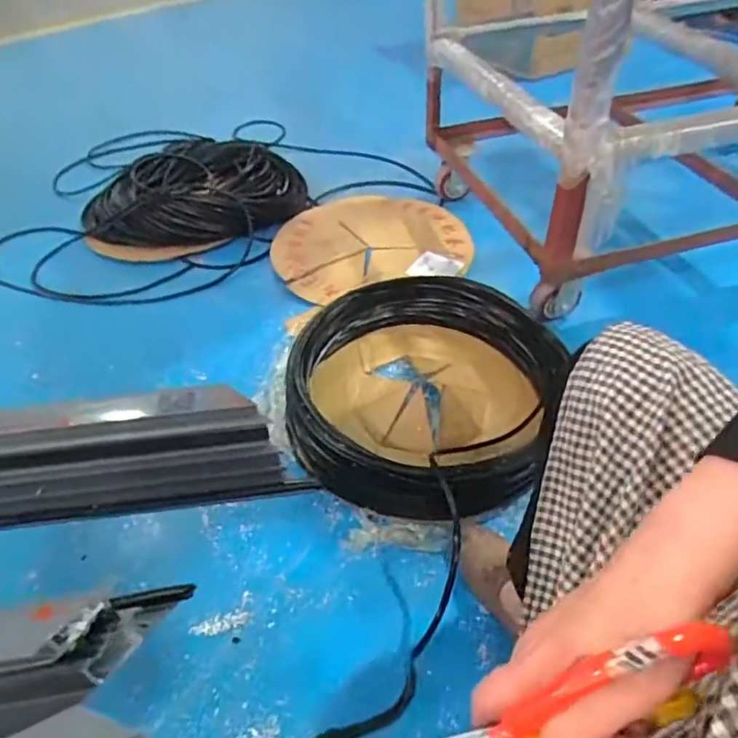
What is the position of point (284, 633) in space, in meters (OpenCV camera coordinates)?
(-0.111, 0.350, 0.768)

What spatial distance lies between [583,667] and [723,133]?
1.008 metres

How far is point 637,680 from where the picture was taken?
230 mm

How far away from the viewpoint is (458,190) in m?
1.467

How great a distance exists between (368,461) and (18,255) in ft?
3.800

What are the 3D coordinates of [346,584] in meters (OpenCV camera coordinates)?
(-0.032, 0.300, 0.811)

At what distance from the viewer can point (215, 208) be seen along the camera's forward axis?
1.370m

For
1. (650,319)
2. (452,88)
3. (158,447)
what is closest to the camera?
(158,447)

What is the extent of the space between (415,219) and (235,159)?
52.9 cm

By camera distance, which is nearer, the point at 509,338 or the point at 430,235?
the point at 509,338

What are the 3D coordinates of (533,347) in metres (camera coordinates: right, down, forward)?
(0.289, -0.038, 1.024)

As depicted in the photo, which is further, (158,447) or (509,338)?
(509,338)

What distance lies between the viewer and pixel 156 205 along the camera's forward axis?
4.658 ft

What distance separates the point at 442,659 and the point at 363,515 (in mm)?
225

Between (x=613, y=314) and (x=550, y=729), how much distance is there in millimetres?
1071

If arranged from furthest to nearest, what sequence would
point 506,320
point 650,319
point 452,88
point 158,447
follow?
point 452,88 → point 650,319 → point 506,320 → point 158,447

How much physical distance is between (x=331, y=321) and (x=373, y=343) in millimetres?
111

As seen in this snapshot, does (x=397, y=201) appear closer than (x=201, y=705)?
No

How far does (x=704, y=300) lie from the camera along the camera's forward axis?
1.173m

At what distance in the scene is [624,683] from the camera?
0.231 metres

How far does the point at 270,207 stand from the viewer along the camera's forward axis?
1.396m

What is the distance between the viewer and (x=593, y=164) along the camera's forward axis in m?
0.849

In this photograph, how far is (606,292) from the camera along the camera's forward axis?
115.9cm
